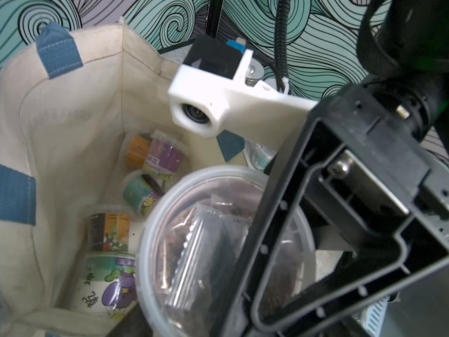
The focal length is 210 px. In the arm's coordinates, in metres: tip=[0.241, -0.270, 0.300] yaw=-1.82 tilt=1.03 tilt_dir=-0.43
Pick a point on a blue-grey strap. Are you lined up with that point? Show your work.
Blue-grey strap: at (3, 193)
Where the gripper would land, going straight down: (236, 302)
Offset right in the picture ≈ -0.153 m
Offset up in the picture ≈ 0.064 m
Picture right, in the arm's axes = (cos(yaw), sin(yaw)) = (cos(-1.82), sin(-1.82)) = (-0.247, -0.969)
Picture up, in the arm's axes = (-sin(yaw), cos(yaw)) = (0.969, -0.247)
Move = offset right * picture right + offset up * picture up = -0.153 * (-0.247, -0.969) + 0.064 * (0.969, -0.247) = (0.100, 0.132) m
Target = tip + move = (0.241, -0.270) + (0.100, 0.132) = (0.341, -0.138) m
Length of the move = sqrt(0.100^2 + 0.132^2) = 0.166 m
Lined up (within 0.02 m)? 0.166 >= 0.02, so no
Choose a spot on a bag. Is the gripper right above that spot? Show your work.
Bag: at (82, 88)
Where the gripper would land, going straight down: (236, 302)
Offset right in the picture ≈ -0.163 m
Offset up in the picture ≈ 0.216 m
Picture right, in the arm's axes = (cos(yaw), sin(yaw)) = (cos(-1.82), sin(-1.82)) = (-0.247, -0.969)
Picture up, in the arm's axes = (-sin(yaw), cos(yaw)) = (0.969, -0.247)
Move = offset right * picture right + offset up * picture up = -0.163 * (-0.247, -0.969) + 0.216 * (0.969, -0.247) = (0.250, 0.105) m
Target = tip + move = (0.241, -0.270) + (0.250, 0.105) = (0.491, -0.165) m
Length of the move = sqrt(0.250^2 + 0.105^2) = 0.271 m
Lined up (within 0.02 m)? 0.271 >= 0.02, so no
